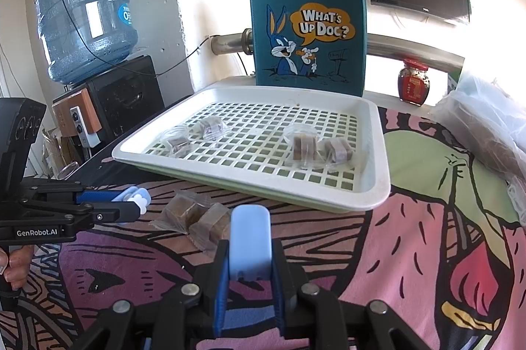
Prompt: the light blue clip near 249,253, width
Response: Roughly 0.020 m.

